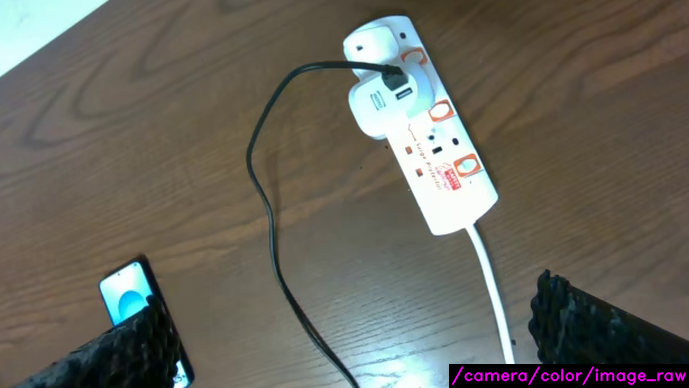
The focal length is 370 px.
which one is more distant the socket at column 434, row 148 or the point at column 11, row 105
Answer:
point at column 11, row 105
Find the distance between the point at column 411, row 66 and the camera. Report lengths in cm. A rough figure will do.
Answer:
30
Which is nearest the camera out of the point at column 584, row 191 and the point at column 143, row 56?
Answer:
point at column 584, row 191
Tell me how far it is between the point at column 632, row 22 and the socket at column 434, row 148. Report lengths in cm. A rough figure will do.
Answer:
20
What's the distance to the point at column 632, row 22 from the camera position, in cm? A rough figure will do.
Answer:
31
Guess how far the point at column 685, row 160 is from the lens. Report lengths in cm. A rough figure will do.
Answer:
30
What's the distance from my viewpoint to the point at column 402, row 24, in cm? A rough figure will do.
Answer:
33
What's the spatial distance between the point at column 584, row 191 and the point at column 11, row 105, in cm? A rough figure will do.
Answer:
70
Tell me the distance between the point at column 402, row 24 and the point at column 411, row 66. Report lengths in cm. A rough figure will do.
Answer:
6
